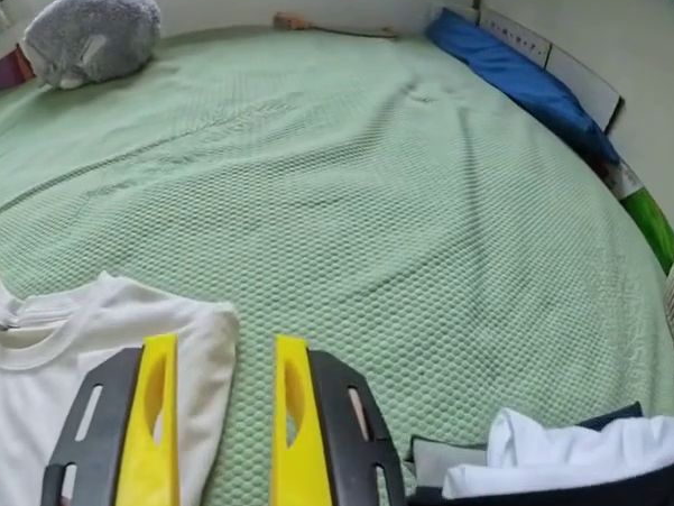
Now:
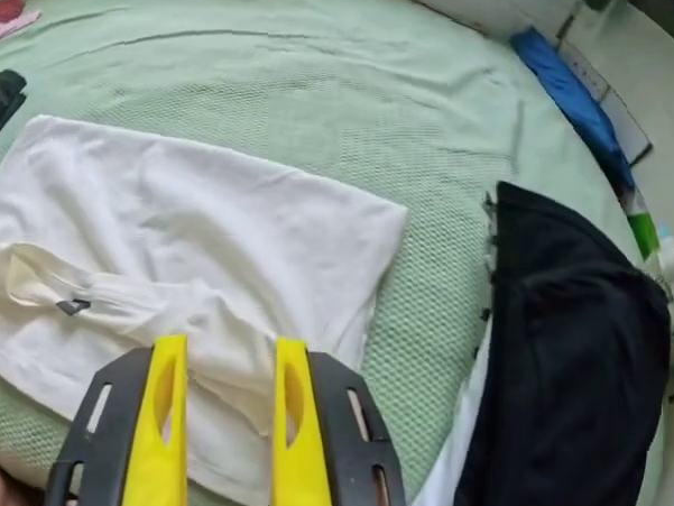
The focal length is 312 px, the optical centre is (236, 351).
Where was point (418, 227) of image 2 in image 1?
hidden
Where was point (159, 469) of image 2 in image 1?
moved
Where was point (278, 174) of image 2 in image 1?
hidden
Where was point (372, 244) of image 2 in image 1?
out of view
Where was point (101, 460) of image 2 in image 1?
on the gripper
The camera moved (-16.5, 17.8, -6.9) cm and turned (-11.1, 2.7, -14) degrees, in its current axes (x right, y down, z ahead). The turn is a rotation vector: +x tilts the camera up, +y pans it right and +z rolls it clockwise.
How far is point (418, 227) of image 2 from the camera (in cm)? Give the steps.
Same point in image 1: hidden, so can't triangulate
Depth by eye ≈ 24.9 cm
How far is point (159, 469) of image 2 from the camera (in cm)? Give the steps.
Same point in image 1: it moved, so can't triangulate
Depth by eye ≈ 7.0 cm
